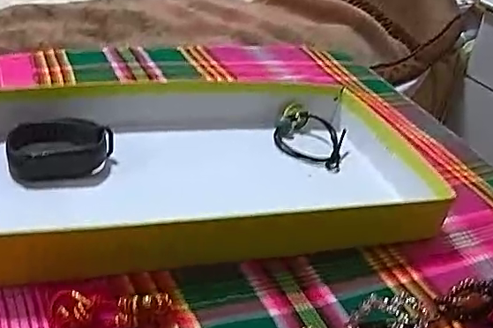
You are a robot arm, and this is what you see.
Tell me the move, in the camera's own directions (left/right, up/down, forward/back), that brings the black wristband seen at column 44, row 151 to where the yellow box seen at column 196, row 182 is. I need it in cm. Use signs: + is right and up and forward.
[9.4, -2.0, 0.9]
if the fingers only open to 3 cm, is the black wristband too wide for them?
yes
